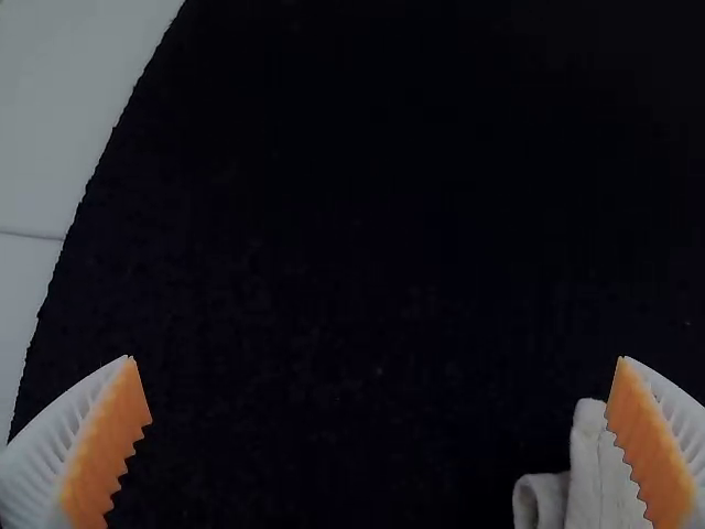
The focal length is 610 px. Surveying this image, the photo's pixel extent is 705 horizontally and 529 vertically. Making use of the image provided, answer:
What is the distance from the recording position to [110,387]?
0.109 metres

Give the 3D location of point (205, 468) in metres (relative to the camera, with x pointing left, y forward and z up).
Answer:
(0.069, 0.214, -0.074)

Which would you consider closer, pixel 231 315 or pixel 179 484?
pixel 179 484

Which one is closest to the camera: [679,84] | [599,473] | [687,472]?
[687,472]

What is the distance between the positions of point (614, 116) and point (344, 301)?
0.240 metres

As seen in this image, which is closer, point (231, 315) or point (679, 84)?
point (231, 315)

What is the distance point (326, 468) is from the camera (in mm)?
224

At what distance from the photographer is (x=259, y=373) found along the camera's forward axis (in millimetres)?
240

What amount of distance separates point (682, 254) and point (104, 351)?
1.022 feet

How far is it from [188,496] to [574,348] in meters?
0.183

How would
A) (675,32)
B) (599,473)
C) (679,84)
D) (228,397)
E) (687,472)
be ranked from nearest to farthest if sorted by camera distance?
(687,472)
(599,473)
(228,397)
(679,84)
(675,32)

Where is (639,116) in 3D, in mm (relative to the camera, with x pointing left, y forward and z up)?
(-182, 385, 113)

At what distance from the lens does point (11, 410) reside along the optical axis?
218mm

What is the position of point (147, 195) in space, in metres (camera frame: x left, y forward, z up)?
(0.116, 0.275, 0.039)

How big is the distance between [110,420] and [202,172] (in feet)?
0.670

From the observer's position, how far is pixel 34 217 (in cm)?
27.0

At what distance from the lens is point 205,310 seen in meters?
0.250

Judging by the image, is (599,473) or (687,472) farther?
(599,473)

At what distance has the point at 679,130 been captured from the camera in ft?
1.273

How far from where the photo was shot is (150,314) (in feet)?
0.799

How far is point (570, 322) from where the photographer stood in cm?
28.0

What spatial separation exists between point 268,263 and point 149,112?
4.83 inches

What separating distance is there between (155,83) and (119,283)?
0.137 metres
